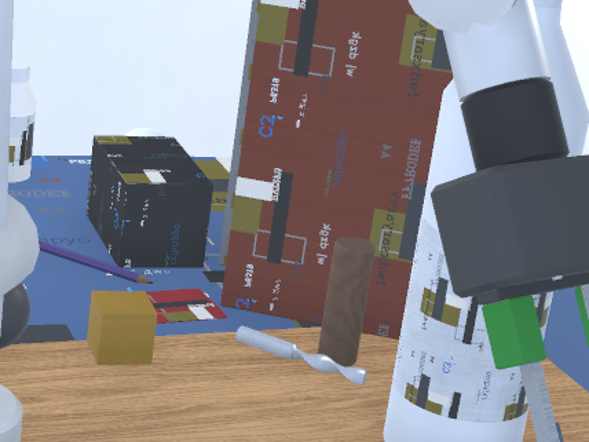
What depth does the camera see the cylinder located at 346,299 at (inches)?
46.1
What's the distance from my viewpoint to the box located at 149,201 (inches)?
50.9
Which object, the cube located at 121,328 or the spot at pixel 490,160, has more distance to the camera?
cube located at 121,328
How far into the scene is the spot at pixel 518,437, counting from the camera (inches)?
42.4
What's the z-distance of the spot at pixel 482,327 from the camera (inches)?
40.5
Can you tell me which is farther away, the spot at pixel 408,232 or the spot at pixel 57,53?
spot at pixel 57,53
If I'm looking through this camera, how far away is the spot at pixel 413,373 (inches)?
41.7
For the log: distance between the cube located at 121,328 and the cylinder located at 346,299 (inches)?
6.2
